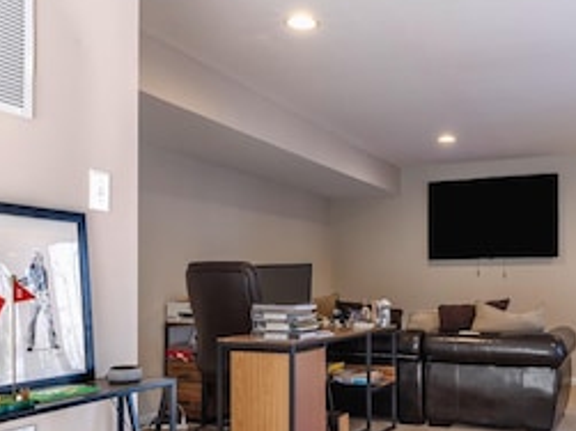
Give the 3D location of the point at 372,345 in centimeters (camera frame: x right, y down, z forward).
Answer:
(64, 97, 428)

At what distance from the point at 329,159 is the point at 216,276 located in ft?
7.27

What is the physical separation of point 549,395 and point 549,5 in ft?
7.90

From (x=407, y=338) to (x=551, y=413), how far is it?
116cm

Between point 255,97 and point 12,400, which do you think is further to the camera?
point 255,97

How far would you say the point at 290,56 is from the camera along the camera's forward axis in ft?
12.7

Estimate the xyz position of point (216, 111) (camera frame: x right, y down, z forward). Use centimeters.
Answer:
(-43, -65, 423)

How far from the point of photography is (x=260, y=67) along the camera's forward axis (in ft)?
13.4

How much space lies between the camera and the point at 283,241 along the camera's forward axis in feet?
22.0

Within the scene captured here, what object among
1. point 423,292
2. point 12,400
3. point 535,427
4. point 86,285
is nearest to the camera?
point 12,400

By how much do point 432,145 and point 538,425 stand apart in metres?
3.14

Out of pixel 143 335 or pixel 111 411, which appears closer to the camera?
pixel 111 411

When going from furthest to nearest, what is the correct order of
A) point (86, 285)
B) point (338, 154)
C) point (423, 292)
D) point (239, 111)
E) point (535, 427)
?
point (423, 292) → point (338, 154) → point (239, 111) → point (535, 427) → point (86, 285)

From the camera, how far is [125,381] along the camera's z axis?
68.6 inches

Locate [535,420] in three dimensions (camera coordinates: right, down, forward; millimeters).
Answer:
(1717, 1415, 3730)

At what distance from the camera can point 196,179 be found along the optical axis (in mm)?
5507

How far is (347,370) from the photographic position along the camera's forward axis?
4.11m

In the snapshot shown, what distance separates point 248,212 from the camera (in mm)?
6151

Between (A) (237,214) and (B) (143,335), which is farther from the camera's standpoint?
(A) (237,214)

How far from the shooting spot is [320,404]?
11.1ft

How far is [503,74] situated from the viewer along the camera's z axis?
3.92 meters

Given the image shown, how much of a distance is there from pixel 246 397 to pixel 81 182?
1.73 meters

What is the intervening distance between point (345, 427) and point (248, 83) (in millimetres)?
2455
